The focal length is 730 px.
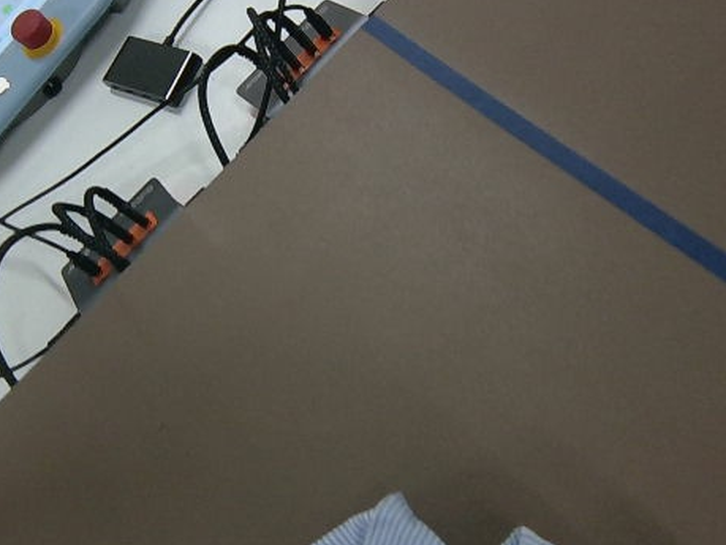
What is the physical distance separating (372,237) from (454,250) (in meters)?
0.04

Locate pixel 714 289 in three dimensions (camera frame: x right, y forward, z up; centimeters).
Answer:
(13.7, 28.8, -0.7)

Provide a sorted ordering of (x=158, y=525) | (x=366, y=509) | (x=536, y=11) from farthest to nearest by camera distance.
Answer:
(x=536, y=11) → (x=158, y=525) → (x=366, y=509)

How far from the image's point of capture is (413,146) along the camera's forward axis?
0.35 meters

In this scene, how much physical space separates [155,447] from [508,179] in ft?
0.67

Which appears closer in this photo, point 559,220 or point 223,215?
point 559,220

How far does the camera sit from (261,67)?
17.82 inches

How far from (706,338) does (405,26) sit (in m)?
0.21

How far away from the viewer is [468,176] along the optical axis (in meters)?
0.34

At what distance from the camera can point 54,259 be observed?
0.53 metres

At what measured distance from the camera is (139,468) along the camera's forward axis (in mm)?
339

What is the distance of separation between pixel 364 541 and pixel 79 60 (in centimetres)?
47.6

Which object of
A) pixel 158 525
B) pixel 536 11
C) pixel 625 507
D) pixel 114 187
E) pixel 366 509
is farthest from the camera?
pixel 114 187

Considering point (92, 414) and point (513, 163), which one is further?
point (92, 414)

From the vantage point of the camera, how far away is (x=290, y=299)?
343mm

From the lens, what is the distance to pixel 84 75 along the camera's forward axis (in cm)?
58.0

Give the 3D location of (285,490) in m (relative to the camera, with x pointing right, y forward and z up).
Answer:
(-0.033, 0.314, -0.093)

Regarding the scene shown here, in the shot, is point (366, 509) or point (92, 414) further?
point (92, 414)

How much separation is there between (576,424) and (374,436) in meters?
0.08

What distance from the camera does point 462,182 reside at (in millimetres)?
337

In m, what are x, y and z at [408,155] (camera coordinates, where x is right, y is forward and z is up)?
(0.022, 0.349, 0.056)

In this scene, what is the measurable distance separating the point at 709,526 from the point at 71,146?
492 millimetres

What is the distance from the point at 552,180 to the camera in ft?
1.06
